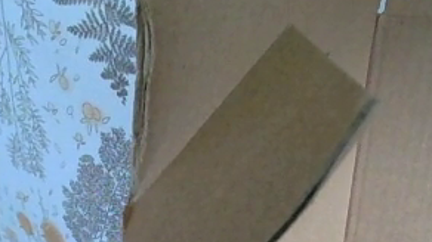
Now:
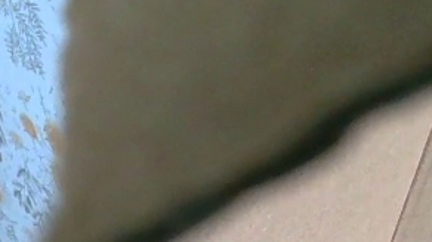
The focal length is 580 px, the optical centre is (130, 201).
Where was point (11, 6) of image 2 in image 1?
[15, 117]
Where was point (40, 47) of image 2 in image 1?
[42, 154]
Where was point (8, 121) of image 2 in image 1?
[4, 218]
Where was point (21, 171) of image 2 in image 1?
out of view
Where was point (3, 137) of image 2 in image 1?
out of view
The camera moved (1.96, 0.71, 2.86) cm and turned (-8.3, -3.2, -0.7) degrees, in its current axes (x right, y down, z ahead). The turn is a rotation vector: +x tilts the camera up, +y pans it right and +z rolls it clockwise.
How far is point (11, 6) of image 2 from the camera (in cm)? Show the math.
Same point in image 1: (15, 117)
Lens distortion: small
With the camera's turn undone = (15, 117) rotated by (8.3, 3.2, 0.7) degrees = (47, 29)
Disparity in x = 47 - 11 = 36 px
Pixels from centre = 47 - 130 = -83 px
Depth = (focal length · move right - pixels from centre · move ahead) / disparity = (580 · 1.96 - (-83) · 2.86) / 36 = (1136.8 - (-237.38)) / 36 = 1374.18 / 36 = 38.2 cm
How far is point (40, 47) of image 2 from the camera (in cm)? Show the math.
Same point in image 1: (42, 154)
Lens distortion: small
With the camera's turn undone = (42, 154) rotated by (8.3, 3.2, 0.7) degrees = (74, 68)
Disparity in x = 74 - 40 = 34 px
Pixels from centre = 74 - 130 = -56 px
Depth = (focal length · move right - pixels from centre · move ahead) / disparity = (580 · 1.96 - (-56) · 2.86) / 34 = (1136.8 - (-160.16)) / 34 = 1296.96 / 34 = 38.1 cm
